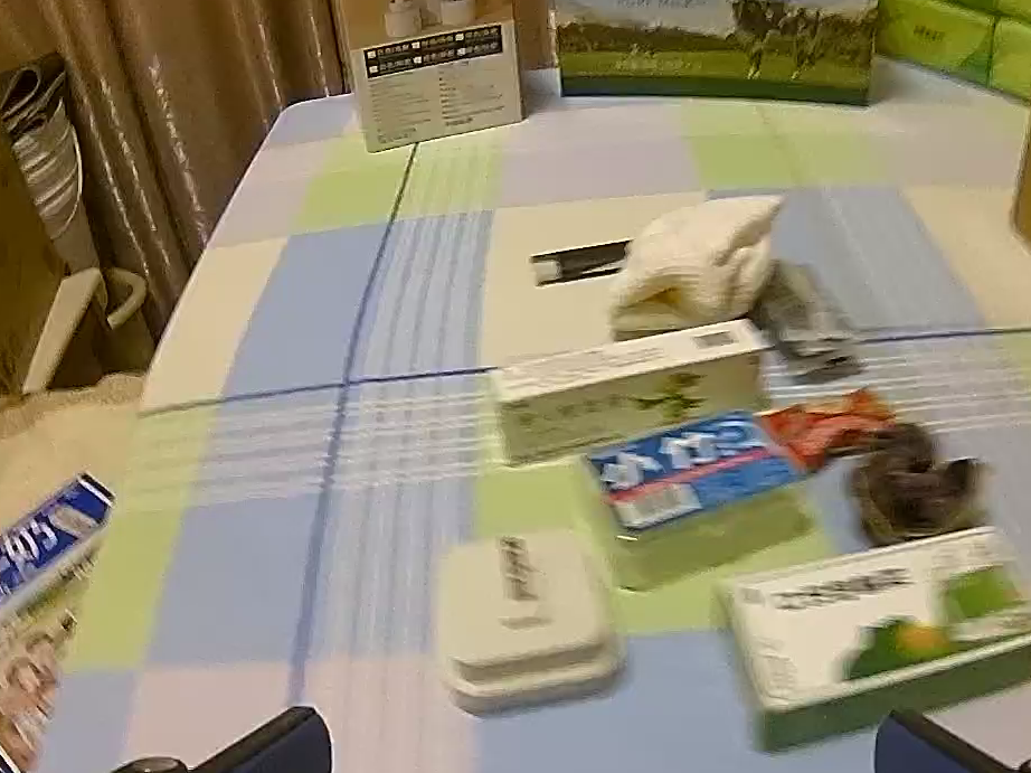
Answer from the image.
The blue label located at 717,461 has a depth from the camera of 13.5 inches.
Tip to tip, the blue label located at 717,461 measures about 3.0 inches.
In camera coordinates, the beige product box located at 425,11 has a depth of 21.7 inches.
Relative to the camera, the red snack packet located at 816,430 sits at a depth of 14.9 inches.
